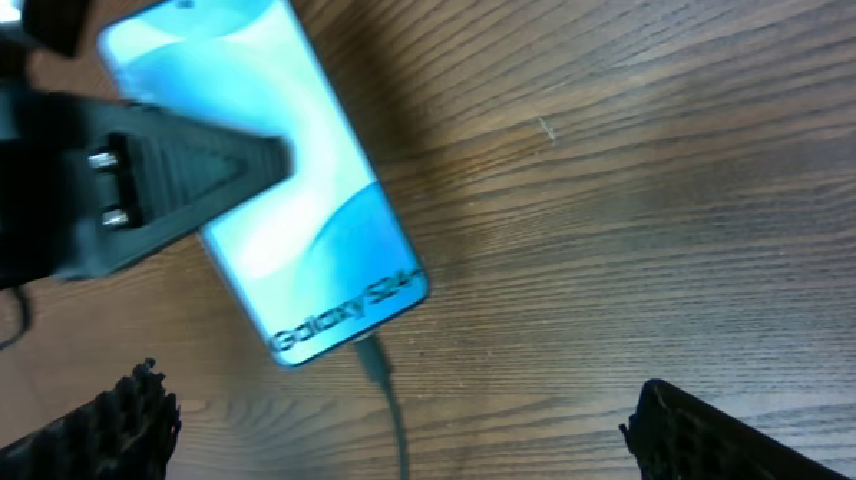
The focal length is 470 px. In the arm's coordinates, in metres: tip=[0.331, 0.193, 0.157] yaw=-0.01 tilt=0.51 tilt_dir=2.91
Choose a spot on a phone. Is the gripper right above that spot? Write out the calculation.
Phone: at (280, 207)
Where the gripper would land: (572, 210)
Error right in the picture ≈ -0.100 m
Error up in the picture ≈ 0.011 m
Picture right, in the arm's axes = (cos(yaw), sin(yaw)) = (cos(-0.01), sin(-0.01)) = (1.000, -0.010)
Picture up, in the arm's axes = (-sin(yaw), cos(yaw)) = (0.010, 1.000)
Move = error right × picture right + error up × picture up = -0.100 × (1.000, -0.010) + 0.011 × (0.010, 1.000) = (-0.100, 0.012) m
New position = tip + move = (0.331, 0.193) + (-0.100, 0.012) = (0.231, 0.205) m
Length of the move = √((-0.100)² + 0.012²) = 0.101 m
Lined up (within 0.02 m)? 0.101 ≥ 0.02, so no
